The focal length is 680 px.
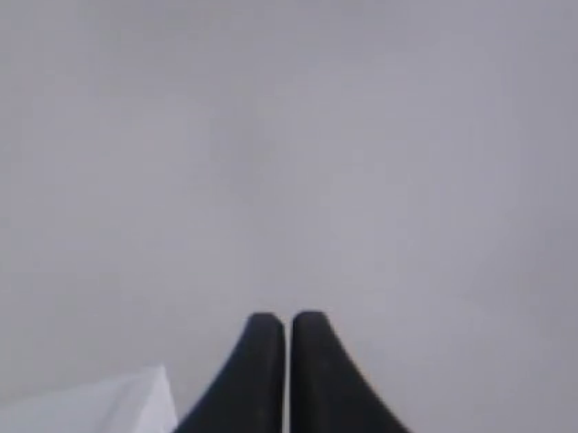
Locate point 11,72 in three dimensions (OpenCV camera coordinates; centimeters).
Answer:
(-25.7, -13.4, 63.0)

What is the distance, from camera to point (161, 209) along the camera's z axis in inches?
25.42

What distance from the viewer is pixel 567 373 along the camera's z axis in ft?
2.201

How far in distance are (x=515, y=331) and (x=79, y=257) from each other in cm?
42.4

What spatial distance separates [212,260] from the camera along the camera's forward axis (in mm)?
652

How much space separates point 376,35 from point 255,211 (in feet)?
0.666

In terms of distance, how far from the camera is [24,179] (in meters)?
0.639

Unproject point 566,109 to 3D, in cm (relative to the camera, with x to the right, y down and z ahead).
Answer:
(26.4, -10.2, 64.3)

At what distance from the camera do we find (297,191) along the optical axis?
2.124 ft

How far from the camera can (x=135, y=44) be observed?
63.0 centimetres

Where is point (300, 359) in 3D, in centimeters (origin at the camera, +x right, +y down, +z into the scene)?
(0.2, 2.0, 9.8)

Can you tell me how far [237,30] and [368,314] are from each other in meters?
0.298

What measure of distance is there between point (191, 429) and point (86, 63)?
0.599 m

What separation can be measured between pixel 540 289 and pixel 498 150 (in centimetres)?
14.1

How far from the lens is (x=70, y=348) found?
0.655 metres

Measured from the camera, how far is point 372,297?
0.659 meters

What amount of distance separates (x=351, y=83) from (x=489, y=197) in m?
0.173

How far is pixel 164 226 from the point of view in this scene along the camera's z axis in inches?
25.48
